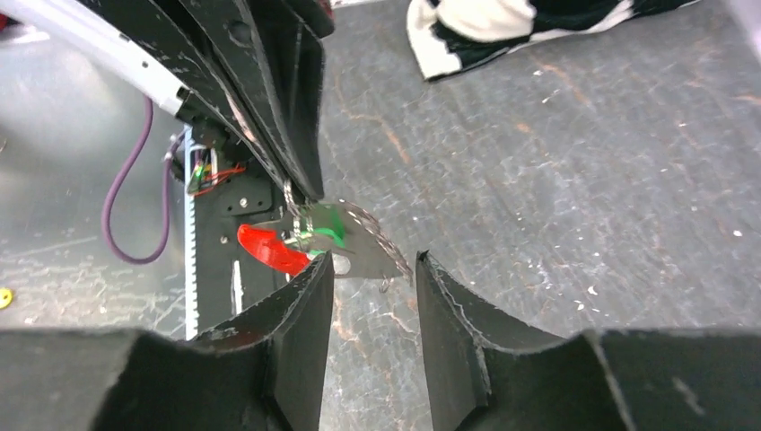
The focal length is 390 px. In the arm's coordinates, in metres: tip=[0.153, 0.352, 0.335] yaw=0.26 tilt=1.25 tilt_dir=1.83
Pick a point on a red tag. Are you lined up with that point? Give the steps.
Red tag: at (260, 241)
Going straight down, the gripper lands at: (382, 329)
Gap right in the picture ≈ -0.067 m
Gap up in the picture ≈ 0.027 m
Picture right, in the arm's axes = (cos(yaw), sin(yaw)) = (cos(0.26), sin(0.26)) = (0.966, 0.257)
Picture up, in the arm's axes = (-sin(yaw), cos(yaw)) = (-0.257, 0.966)
Move = gap right × picture right + gap up × picture up = -0.067 × (0.966, 0.257) + 0.027 × (-0.257, 0.966) = (-0.072, 0.009) m
Target = tip + move = (0.153, 0.352) + (-0.072, 0.009) = (0.081, 0.361) m
Length of the move = √((-0.072)² + 0.009²) = 0.073 m
Lined up (within 0.02 m)? 0.073 ≥ 0.02, so no
